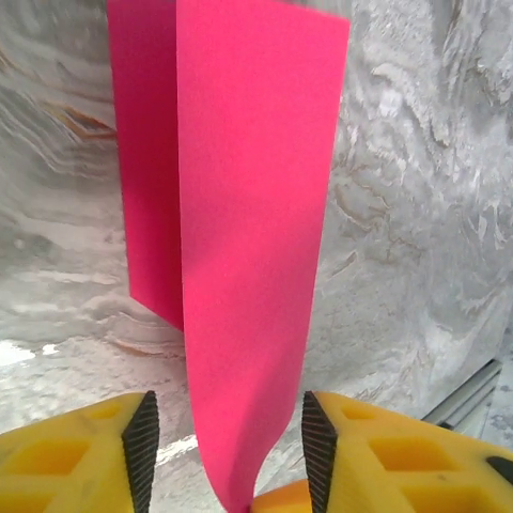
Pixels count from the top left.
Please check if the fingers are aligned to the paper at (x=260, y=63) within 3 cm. No
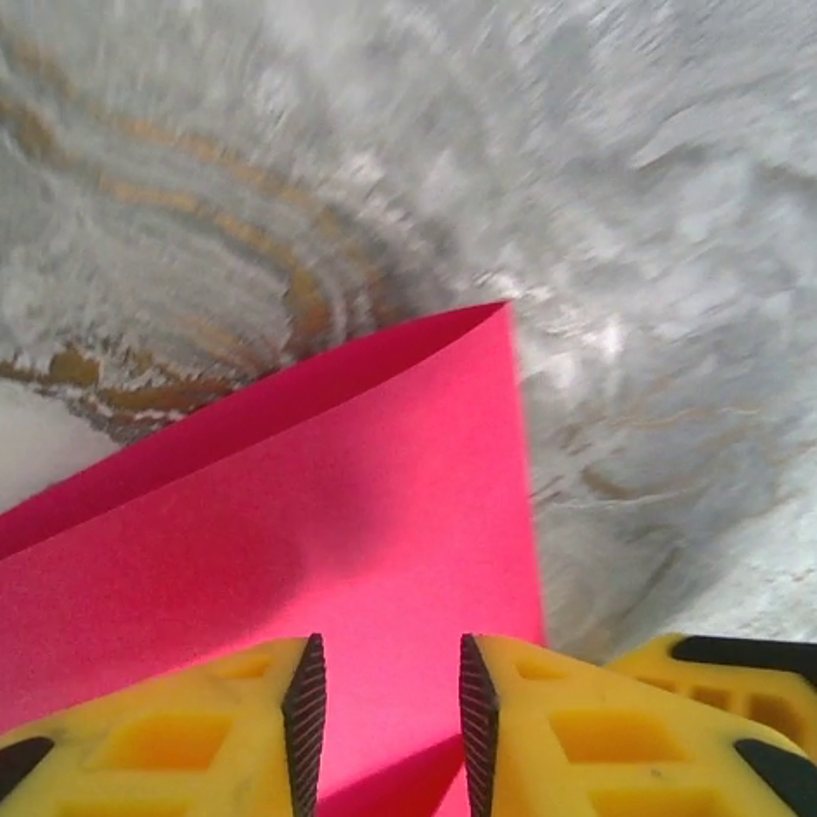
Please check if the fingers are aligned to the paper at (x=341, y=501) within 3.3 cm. Yes
